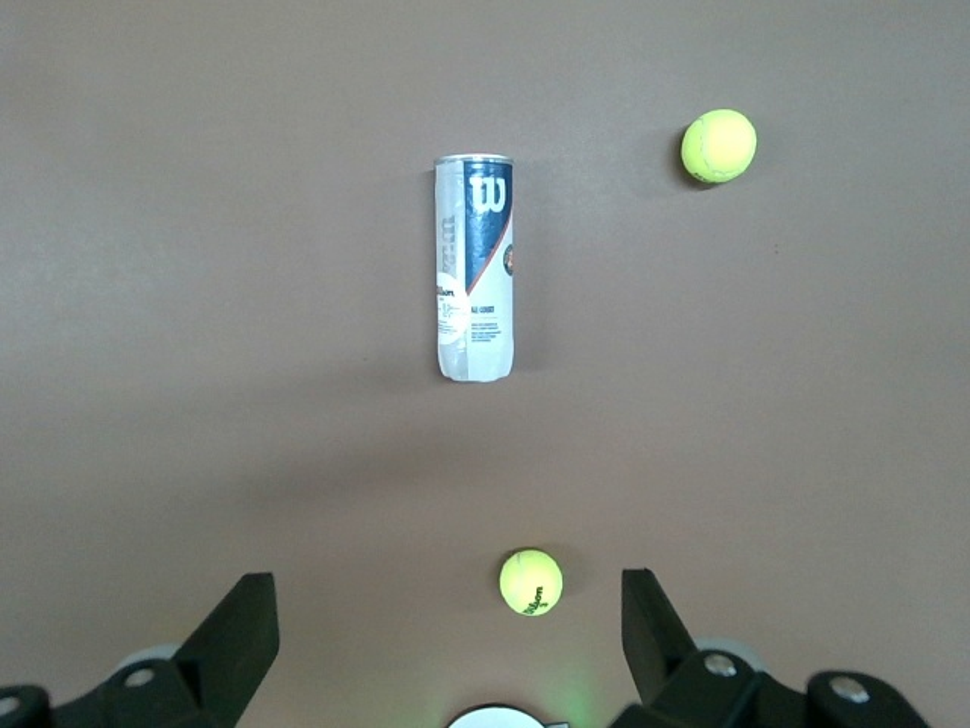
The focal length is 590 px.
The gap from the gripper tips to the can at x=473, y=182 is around 425 mm.
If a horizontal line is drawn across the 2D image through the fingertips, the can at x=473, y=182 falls above it.
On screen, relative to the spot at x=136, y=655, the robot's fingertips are higher.
